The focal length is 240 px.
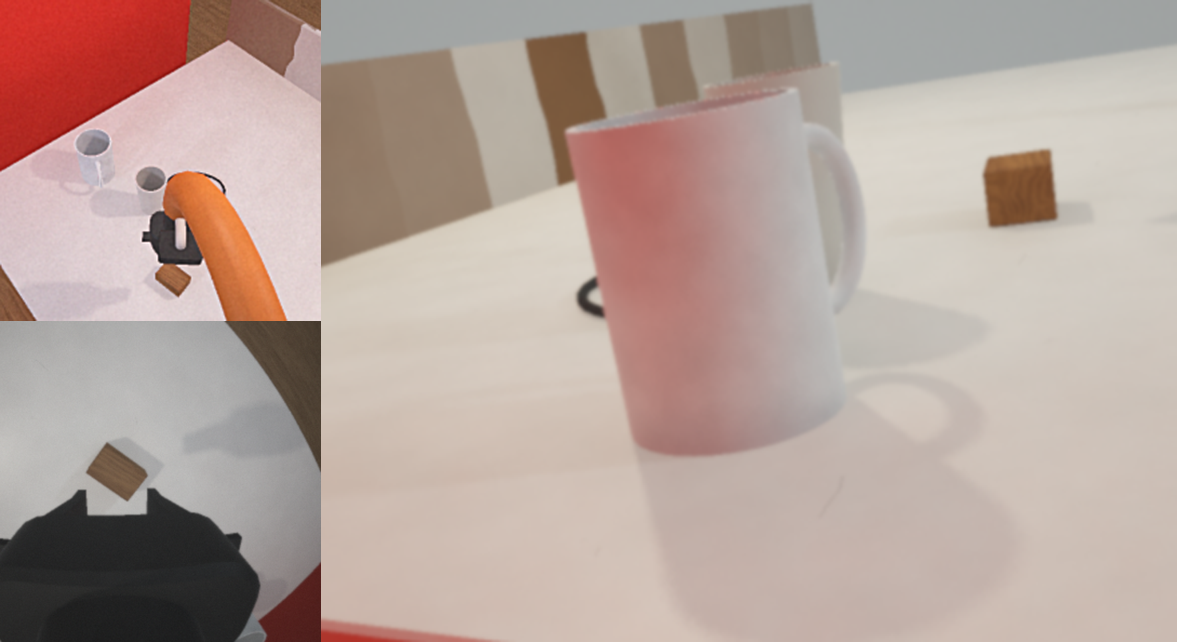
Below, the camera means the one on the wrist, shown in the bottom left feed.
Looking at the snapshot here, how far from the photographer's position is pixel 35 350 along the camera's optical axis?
23.5cm

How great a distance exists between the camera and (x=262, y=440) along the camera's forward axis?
328 mm

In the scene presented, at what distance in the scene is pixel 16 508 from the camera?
0.944 ft

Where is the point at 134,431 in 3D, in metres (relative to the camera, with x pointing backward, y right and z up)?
(-0.290, -0.032, 0.062)

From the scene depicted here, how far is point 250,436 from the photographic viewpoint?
1.058 ft

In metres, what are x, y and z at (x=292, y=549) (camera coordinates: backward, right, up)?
(-0.407, 0.261, -0.138)

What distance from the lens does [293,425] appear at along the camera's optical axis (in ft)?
1.096

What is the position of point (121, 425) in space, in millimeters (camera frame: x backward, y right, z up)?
(-284, -48, 70)

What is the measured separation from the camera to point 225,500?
0.342 metres

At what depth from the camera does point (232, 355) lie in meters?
0.286

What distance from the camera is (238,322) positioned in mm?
1119

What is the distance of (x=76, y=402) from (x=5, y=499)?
171 millimetres

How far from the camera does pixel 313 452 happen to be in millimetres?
1457
